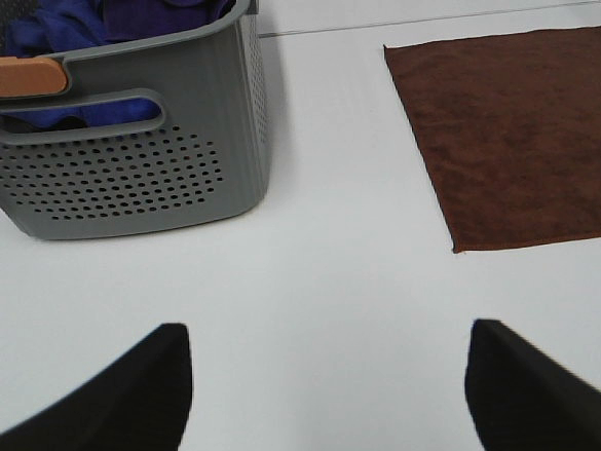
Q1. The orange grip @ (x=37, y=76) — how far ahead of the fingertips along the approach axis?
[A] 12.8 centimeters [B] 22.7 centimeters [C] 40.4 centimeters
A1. [B] 22.7 centimeters

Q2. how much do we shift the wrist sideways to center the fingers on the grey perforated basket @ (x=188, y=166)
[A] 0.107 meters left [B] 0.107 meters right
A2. [A] 0.107 meters left

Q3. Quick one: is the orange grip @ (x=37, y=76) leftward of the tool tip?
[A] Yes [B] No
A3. [A] Yes

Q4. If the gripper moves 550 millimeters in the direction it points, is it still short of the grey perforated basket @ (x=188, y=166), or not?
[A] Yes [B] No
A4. [B] No

